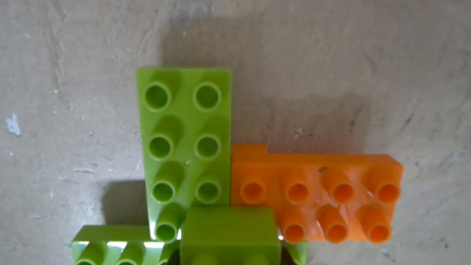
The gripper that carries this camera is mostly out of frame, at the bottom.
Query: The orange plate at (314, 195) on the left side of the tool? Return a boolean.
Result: False
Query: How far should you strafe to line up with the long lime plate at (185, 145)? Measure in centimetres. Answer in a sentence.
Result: The left-right offset of the long lime plate at (185, 145) with respect to the end effector is 1.5 centimetres to the left.
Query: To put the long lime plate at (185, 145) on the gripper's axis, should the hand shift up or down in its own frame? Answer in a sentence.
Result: For pointing at the long lime plate at (185, 145), the required vertical shift in the tool frame is up.
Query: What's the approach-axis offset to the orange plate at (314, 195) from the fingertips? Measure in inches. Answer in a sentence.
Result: In the gripper's forward direction, the gap from the tips to the orange plate at (314, 195) measures 0.4 inches.
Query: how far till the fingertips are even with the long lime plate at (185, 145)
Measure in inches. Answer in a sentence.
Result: Ignoring sideways offset, the long lime plate at (185, 145) is ahead of the fingertips along the approach axis by 0.5 inches.
